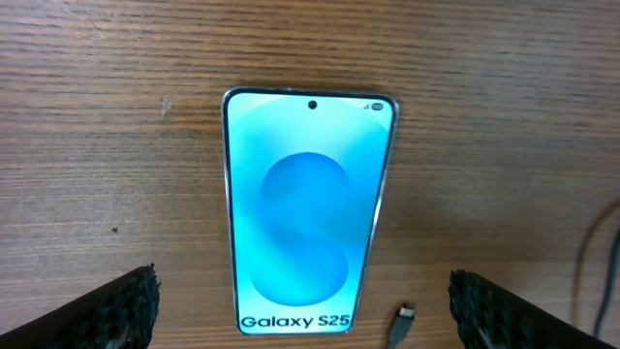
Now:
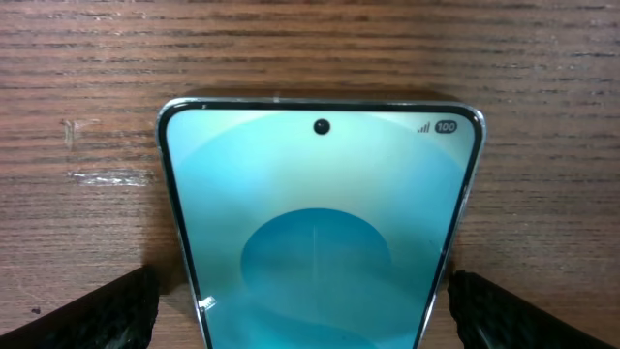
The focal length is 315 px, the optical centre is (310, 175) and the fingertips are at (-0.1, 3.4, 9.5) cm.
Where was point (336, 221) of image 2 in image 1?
[319, 161]
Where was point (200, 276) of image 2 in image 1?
[234, 197]
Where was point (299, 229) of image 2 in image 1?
[297, 165]
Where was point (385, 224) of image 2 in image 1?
[345, 162]
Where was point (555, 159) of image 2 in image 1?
[442, 130]
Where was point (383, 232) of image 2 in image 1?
[344, 167]
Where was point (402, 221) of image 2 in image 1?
[355, 161]
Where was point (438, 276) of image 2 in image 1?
[378, 198]
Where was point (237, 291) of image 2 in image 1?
[258, 209]
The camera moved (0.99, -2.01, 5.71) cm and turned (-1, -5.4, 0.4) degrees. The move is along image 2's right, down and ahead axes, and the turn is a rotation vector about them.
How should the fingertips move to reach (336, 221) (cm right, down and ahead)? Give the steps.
In image 1: (319, 161)
Lens distortion: small
With the camera's turn undone = (319, 161) rotated by (1, 5.4, -0.4) degrees = (349, 155)
Parallax in y = 155 - 221 = -66 px
Pixels from centre = 155 - 175 = -20 px
Depth = (focal length · move down - pixels from centre · move ahead) / parallax = (315 · (-2.01) - (-20) · 5.71) / (-66) = (-633.15 - (-114.2)) / (-66) = -518.95 / (-66) = 7.9 cm
Right of the camera = (x - centre x) · depth / focal length = (336 - 310) · 7.9 / 315 = 0.7 cm
Down from the camera = (y - centre y) · depth / focal length = (221 - 175) · 7.9 / 315 = 1.2 cm
Offset = (right, down, depth) - fingertips = (0.7, 1.2, 7.9) - (-0.1, 3.4, 9.5) = (0.8, -2.2, -1.6) cm
Would closing now pinch that exact spot? no
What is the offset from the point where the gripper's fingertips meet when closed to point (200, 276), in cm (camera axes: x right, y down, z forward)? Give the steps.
In image 1: (234, 197)
Lens distortion: small
With the camera's turn undone = (234, 197) rotated by (1, 5.4, -0.4) degrees = (265, 192)
Parallax in y = 192 - 276 = -84 px
Pixels from centre = 192 - 175 = 17 px
Depth = (focal length · move down - pixels from centre · move ahead) / parallax = (315 · (-2.01) - 17 · 5.71) / (-84) = (-633.15 - 97.07) / (-84) = -730.22 / (-84) = 8.7 cm
Right of the camera = (x - centre x) · depth / focal length = (200 - 310) · 8.7 / 315 = -3.0 cm
Down from the camera = (y - centre y) · depth / focal length = (276 - 175) · 8.7 / 315 = 2.8 cm
Offset = (right, down, depth) - fingertips = (-3.0, 2.8, 8.7) - (-0.1, 3.4, 9.5) = (-2.9, -0.6, -0.8) cm
Would closing now pinch that exact spot? maybe
